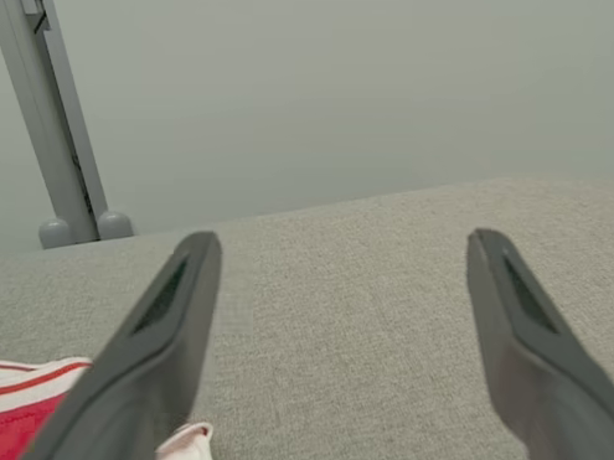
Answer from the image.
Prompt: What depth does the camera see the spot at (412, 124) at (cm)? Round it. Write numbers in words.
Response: eighty-one centimetres

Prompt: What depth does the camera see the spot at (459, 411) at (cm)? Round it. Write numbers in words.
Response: twenty-seven centimetres

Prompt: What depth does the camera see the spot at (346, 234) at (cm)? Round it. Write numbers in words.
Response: forty-three centimetres

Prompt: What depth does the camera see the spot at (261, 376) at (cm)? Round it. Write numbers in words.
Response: thirty centimetres

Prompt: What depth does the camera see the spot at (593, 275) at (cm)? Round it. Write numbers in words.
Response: thirty-six centimetres

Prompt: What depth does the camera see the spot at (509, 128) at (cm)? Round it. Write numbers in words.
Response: eighty-four centimetres

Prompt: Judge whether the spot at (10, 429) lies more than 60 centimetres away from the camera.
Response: no

